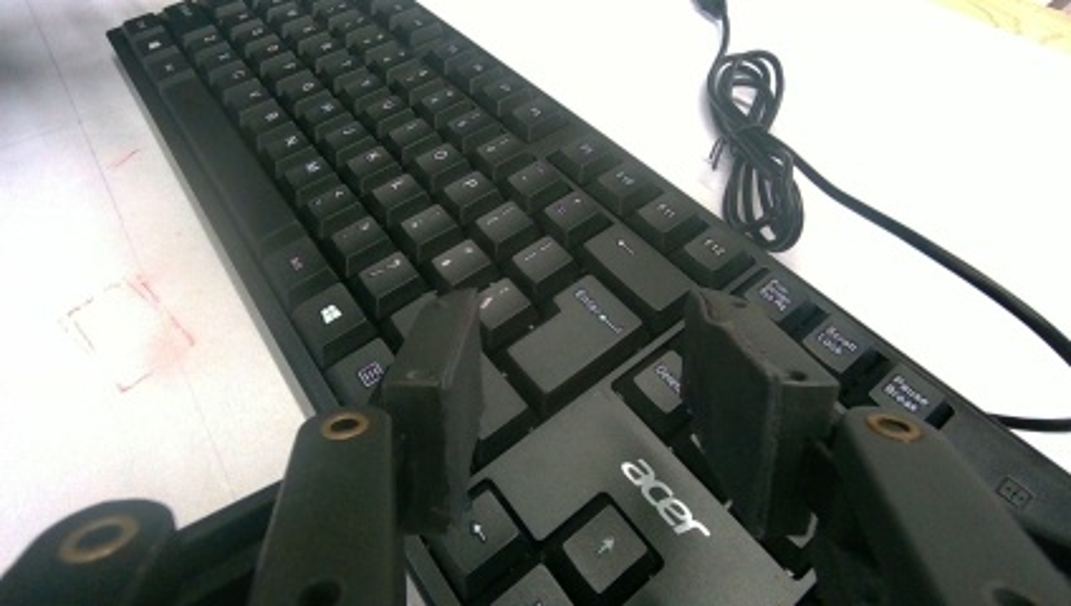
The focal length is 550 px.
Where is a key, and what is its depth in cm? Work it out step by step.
Location: (589, 334)
Edges: (524, 395), (618, 300)
Span in pixels = sqrt((618 - 524)^2 + (395 - 300)^2) = 134 px
Actual span ≈ 3.6 cm
Distance from the camera = focal length * actual span / span in pixels = 550 * 3.6 / 134 = 14.8 cm
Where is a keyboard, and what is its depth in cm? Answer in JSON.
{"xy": [400, 180], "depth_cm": 18.1}
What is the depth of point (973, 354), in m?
0.164
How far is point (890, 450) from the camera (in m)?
0.060
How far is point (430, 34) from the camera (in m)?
0.240
